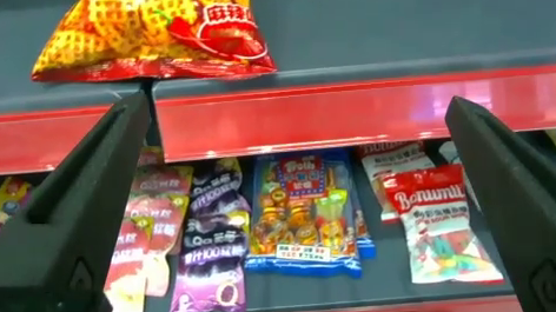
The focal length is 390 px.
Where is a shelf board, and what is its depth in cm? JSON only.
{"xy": [485, 11], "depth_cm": 26.7}
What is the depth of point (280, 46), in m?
0.256
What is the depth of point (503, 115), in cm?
22.7
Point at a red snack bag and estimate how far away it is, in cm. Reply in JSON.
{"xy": [425, 192], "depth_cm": 57.7}
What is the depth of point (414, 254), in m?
0.533
